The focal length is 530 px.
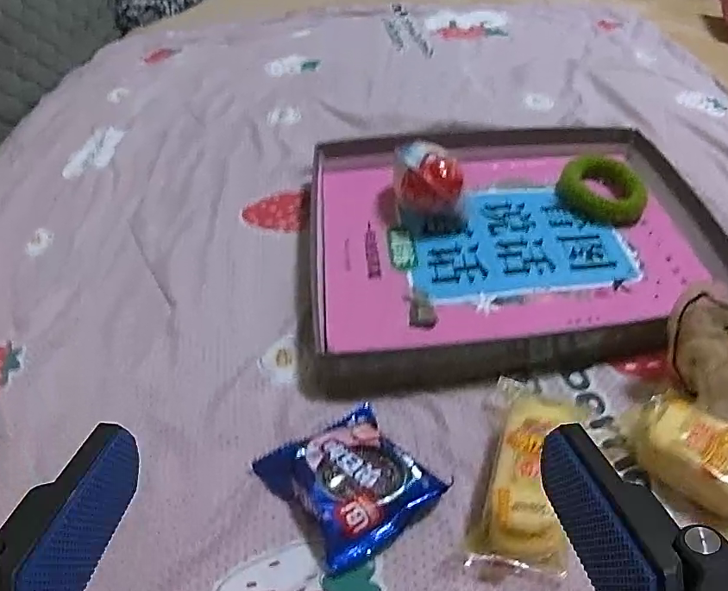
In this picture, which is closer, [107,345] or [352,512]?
[352,512]

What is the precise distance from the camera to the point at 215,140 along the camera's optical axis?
20.01 inches

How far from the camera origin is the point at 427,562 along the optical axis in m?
0.225

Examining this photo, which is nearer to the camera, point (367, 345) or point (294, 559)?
point (294, 559)

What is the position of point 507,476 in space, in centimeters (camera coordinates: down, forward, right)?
(8.4, 23.2, 6.7)

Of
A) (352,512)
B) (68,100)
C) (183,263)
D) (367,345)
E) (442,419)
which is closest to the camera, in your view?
(352,512)

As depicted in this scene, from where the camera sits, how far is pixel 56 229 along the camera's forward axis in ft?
1.374

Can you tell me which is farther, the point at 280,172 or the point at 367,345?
the point at 280,172

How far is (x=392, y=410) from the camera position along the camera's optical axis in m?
0.297

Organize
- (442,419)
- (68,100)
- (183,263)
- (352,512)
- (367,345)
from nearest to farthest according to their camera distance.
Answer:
(352,512), (442,419), (367,345), (183,263), (68,100)

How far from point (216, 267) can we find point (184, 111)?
279 millimetres

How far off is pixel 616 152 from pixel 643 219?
0.098m

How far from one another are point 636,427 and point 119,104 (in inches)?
25.39

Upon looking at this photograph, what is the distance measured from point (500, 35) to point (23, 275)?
68.4 cm

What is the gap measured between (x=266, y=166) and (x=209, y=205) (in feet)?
0.230

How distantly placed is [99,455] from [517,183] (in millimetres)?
410

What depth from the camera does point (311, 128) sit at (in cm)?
51.0

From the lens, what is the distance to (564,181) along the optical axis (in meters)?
0.411

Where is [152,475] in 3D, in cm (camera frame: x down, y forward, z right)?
(9.7, 25.7, -11.2)

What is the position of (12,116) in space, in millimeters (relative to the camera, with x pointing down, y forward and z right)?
(-276, 666, -547)

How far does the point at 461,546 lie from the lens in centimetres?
23.0

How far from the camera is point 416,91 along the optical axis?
0.550 metres

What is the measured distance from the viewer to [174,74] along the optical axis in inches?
25.42
